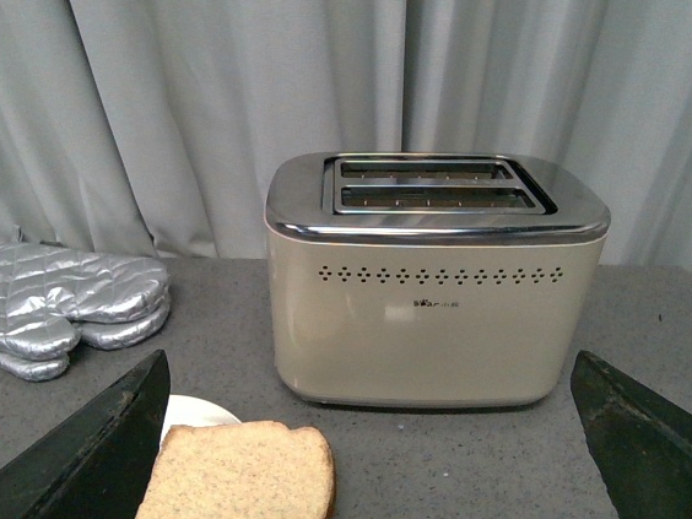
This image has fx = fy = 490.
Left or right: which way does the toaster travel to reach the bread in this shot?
left

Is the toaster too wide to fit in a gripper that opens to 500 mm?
no

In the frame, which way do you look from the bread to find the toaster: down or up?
up

